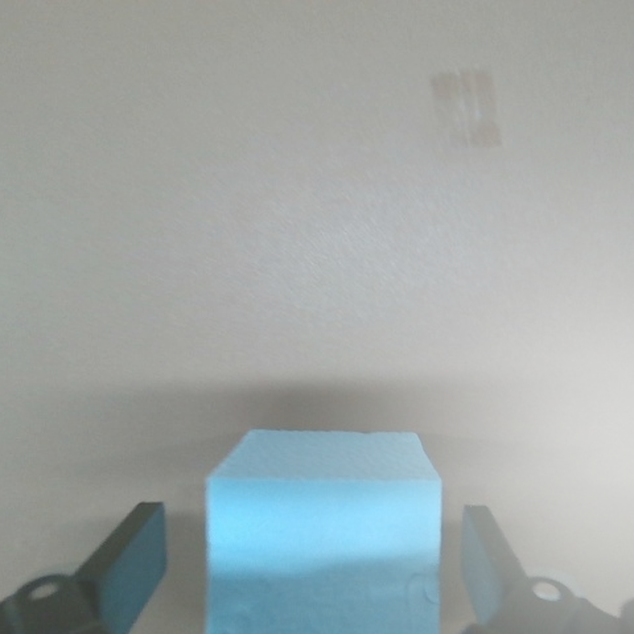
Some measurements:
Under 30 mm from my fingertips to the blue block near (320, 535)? no
